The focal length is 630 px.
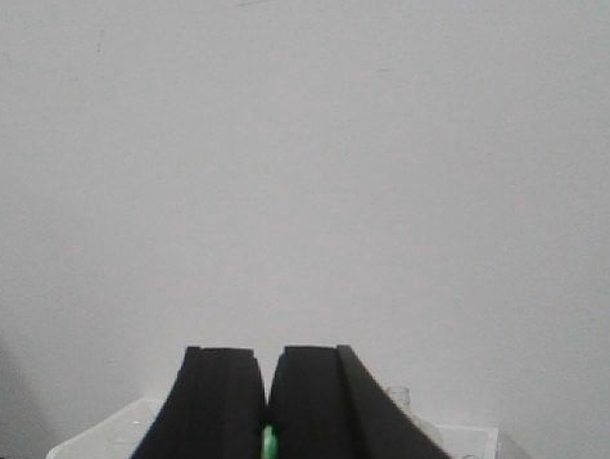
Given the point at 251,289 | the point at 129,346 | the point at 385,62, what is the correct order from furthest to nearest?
the point at 129,346 → the point at 251,289 → the point at 385,62

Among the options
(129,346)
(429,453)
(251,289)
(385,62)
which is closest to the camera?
(429,453)

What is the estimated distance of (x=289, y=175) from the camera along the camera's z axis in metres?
0.787

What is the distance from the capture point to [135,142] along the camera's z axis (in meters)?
0.858

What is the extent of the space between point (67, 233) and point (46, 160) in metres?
0.113

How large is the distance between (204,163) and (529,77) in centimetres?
40.1

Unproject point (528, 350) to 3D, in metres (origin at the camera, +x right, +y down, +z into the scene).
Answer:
(0.242, 0.131, 0.707)

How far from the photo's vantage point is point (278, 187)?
2.601ft

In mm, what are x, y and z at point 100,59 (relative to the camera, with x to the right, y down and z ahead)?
(-284, -237, 869)

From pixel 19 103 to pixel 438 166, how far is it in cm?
61.8

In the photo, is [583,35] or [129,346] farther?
[129,346]

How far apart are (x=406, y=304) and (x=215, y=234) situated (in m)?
0.261

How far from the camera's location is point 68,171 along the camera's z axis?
0.899m

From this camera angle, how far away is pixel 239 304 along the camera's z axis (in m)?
0.820

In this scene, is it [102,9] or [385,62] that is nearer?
[385,62]

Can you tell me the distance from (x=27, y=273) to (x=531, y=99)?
730 mm

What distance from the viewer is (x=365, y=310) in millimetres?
765

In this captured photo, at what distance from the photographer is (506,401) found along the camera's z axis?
2.351 feet

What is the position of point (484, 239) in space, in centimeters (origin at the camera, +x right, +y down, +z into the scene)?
(19.9, 1.2, 71.6)

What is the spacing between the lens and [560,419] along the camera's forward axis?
2.293 feet

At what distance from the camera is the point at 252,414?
9.4cm

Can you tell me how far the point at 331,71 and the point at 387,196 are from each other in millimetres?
164

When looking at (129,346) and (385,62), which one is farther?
(129,346)
